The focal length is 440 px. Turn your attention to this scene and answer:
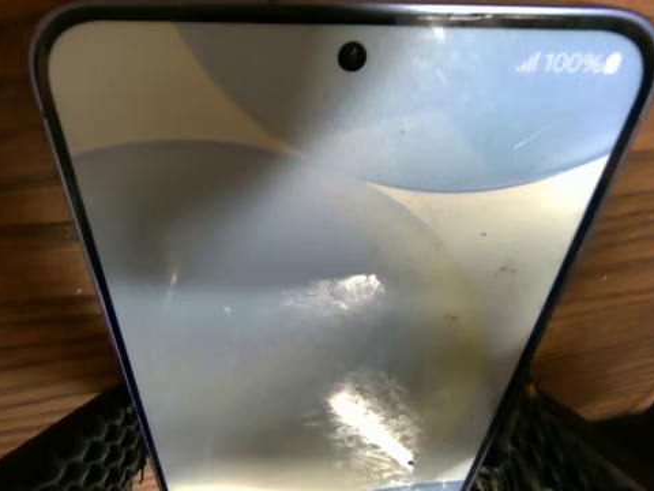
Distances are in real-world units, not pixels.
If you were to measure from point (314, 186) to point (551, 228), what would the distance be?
0.041 meters

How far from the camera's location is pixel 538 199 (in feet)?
0.239

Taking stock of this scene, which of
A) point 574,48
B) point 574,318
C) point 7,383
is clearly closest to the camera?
point 574,48

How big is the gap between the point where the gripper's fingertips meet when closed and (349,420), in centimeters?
1.2

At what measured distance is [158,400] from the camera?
0.293ft

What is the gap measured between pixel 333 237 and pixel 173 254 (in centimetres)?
2.6

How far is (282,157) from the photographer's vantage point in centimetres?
6.5

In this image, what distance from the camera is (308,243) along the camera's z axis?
0.072 m

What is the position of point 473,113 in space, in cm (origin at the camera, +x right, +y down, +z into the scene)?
(2.1, -1.9, 6.4)

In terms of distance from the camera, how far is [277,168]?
0.215 ft

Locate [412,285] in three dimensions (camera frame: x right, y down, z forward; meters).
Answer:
(0.015, 0.007, 0.079)

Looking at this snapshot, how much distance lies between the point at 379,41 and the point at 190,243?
41mm

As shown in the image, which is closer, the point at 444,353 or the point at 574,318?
the point at 444,353

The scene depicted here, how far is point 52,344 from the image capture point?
8.0 centimetres

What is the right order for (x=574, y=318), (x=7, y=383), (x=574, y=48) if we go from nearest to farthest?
(x=574, y=48)
(x=7, y=383)
(x=574, y=318)

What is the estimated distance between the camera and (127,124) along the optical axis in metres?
0.060

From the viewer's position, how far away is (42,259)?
7.0 cm

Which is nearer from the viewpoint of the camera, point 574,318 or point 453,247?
point 453,247

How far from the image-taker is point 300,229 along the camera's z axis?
0.071 metres

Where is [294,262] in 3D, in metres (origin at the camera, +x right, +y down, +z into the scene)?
(-0.005, 0.003, 0.074)

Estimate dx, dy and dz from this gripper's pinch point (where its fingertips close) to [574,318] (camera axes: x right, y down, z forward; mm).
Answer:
(74, -14, 29)

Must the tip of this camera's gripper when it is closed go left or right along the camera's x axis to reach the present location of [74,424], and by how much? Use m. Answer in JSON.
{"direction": "left", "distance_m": 0.034}

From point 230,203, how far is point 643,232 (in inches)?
3.96

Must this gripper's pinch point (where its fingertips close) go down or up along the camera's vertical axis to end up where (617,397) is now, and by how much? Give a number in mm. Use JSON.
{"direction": "down", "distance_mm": 20}

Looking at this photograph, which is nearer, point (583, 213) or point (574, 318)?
point (583, 213)

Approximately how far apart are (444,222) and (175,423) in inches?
2.74
